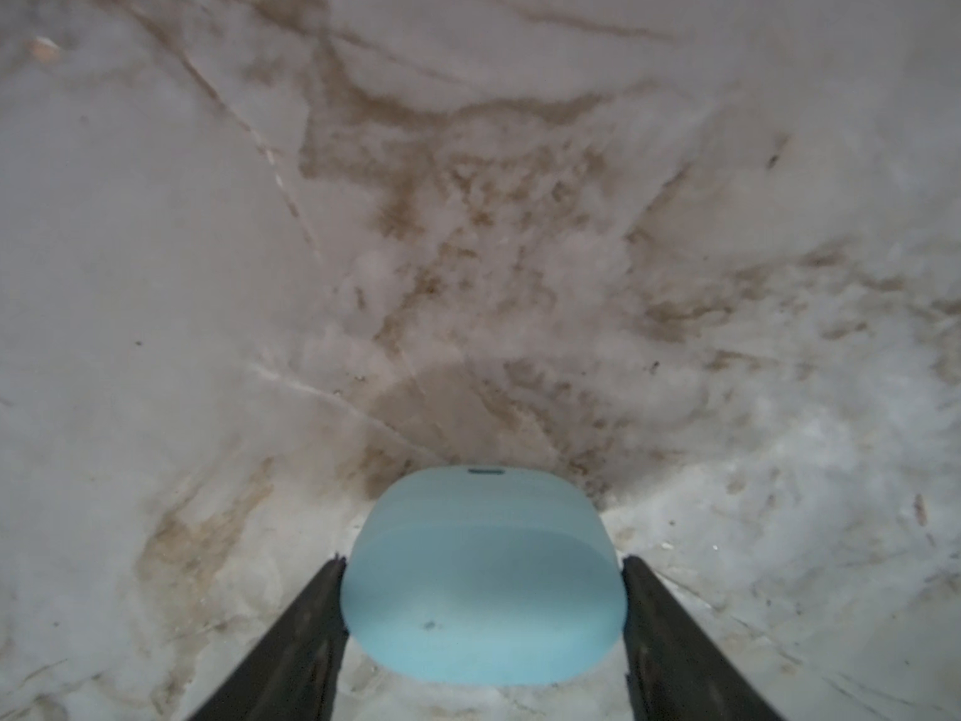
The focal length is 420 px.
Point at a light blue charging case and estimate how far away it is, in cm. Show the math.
Pixel: (482, 583)
Edges: (345, 571), (621, 579)
Apparent span = √((621 − 345)² + (579 − 571)²) = 276 px
Real span ≈ 5.5 cm
Distance from the camera = focal length × real span ÷ apparent span = 420 × 5.5 ÷ 276 = 8.4 cm
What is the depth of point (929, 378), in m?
0.096
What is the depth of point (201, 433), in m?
0.105
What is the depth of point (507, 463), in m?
0.105
